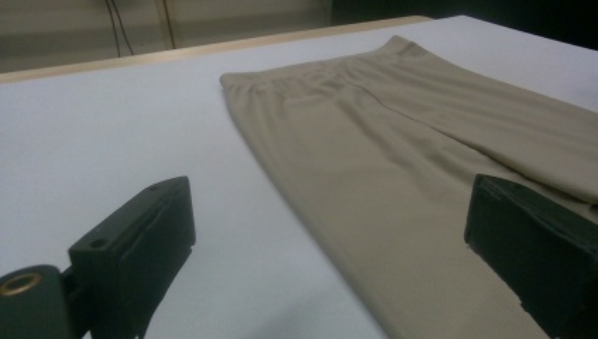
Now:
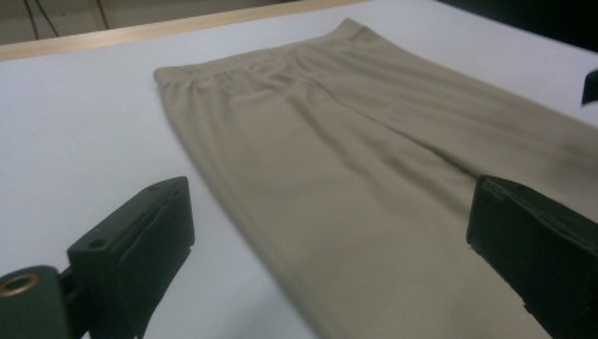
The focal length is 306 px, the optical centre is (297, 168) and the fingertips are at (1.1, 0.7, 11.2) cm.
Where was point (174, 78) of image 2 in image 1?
[237, 82]
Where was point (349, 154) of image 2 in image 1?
[393, 150]
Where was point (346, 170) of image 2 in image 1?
[390, 163]
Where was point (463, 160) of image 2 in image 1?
[508, 159]
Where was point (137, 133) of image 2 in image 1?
[204, 124]
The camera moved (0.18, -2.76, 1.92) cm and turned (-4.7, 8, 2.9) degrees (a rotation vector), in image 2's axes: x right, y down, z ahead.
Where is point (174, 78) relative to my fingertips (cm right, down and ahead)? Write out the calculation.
Match in image 1: (237, 82)
Lens distortion: small
Corrected for the turn = (237, 82) rotated by (4.7, -8, -2.9) degrees = (183, 55)
Parallax in y = 55 - 78 = -23 px
Pixels from centre = 55 - 168 = -113 px
Depth = (focal length * move down - pixels from centre * move ahead) / parallax = (306 * (-2.76) - (-113) * 1.92) / (-23) = (-844.56 - (-216.96)) / (-23) = -627.6 / (-23) = 27.3 cm
Right of the camera = (x - centre x) * depth / focal length = (174 - 297) * 27.3 / 306 = -11.0 cm
Down from the camera = (y - centre y) * depth / focal length = (78 - 168) * 27.3 / 306 = -8.0 cm
From the fingertips = (right, down, depth) - fingertips = (-11.0, -8.0, 27.3) - (1.1, 0.7, 11.2) = (-12.1, -8.7, 16.1) cm
Between the fingers? no
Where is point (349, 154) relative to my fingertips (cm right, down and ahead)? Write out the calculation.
Match in image 1: (393, 150)
Lens distortion: small
Corrected for the turn = (393, 150) rotated by (4.7, -8, -2.9) degrees = (347, 122)
Parallax in y = 122 - 154 = -32 px
Pixels from centre = 122 - 168 = -46 px
Depth = (focal length * move down - pixels from centre * move ahead) / parallax = (306 * (-2.76) - (-46) * 1.92) / (-32) = (-844.56 - (-88.32)) / (-32) = -756.24 / (-32) = 23.6 cm
Right of the camera = (x - centre x) * depth / focal length = (349 - 297) * 23.6 / 306 = 4.0 cm
Down from the camera = (y - centre y) * depth / focal length = (154 - 168) * 23.6 / 306 = -1.1 cm
From the fingertips = (right, down, depth) - fingertips = (4.0, -1.1, 23.6) - (1.1, 0.7, 11.2) = (2.9, -1.8, 12.4) cm
Between the fingers? no
